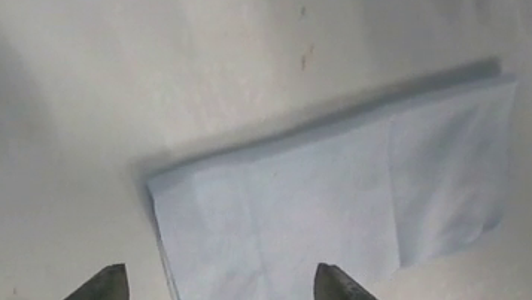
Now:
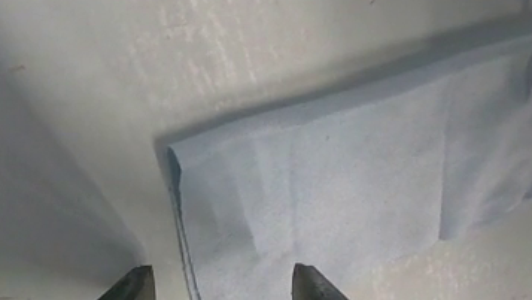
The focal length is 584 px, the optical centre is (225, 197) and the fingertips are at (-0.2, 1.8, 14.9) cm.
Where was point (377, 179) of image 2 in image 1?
[330, 211]
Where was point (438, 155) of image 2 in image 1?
[386, 190]
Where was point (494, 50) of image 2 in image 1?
[423, 100]
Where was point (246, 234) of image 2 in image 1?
[217, 255]
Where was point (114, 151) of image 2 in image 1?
[101, 185]
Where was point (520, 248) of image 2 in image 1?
[491, 278]
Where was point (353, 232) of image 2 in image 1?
[315, 256]
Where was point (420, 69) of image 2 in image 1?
[357, 117]
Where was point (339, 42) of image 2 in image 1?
[280, 101]
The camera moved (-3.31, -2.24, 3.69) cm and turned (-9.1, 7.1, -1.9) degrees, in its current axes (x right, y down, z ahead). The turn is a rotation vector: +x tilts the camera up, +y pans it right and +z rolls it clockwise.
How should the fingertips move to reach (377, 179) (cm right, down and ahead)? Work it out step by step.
In image 1: (330, 211)
Lens distortion: small
Without the rotation = (330, 211) rotated by (9.1, -7.1, 1.9) degrees = (258, 120)
Disparity in x = 258 - 377 = -119 px
Pixels from centre = 258 - 225 = 33 px
Depth = (focal length × move right - pixels from centre × move ahead) / disparity = (584 × (-3.31) - 33 × 3.69) / (-119) = (-1933.04 - 121.77) / (-119) = -2054.81 / (-119) = 17.3 cm
Right of the camera = (x - centre x) × depth / focal length = (377 - 225) × 17.3 / 584 = 4.5 cm
Down from the camera = (y - centre y) × depth / focal length = (179 - 197) × 17.3 / 584 = -0.5 cm
Offset = (right, down, depth) - fingertips = (4.5, -0.5, 17.3) - (-0.2, 1.8, 14.9) = (4.7, -2.3, 2.4) cm
Between the fingers? no
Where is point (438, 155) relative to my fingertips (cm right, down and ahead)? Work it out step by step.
In image 1: (386, 190)
Lens distortion: small
Without the rotation = (386, 190) rotated by (9.1, -7.1, 1.9) degrees = (314, 102)
Disparity in x = 314 - 438 = -124 px
Pixels from centre = 314 - 225 = 89 px
Depth = (focal length × move right - pixels from centre × move ahead) / disparity = (584 × (-3.31) - 89 × 3.69) / (-124) = (-1933.04 - 328.41) / (-124) = -2261.45 / (-124) = 18.2 cm
Right of the camera = (x - centre x) × depth / focal length = (438 - 225) × 18.2 / 584 = 6.6 cm
Down from the camera = (y - centre y) × depth / focal length = (155 - 197) × 18.2 / 584 = -1.3 cm
Offset = (right, down, depth) - fingertips = (6.6, -1.3, 18.2) - (-0.2, 1.8, 14.9) = (6.8, -3.1, 3.3) cm
Between the fingers? no
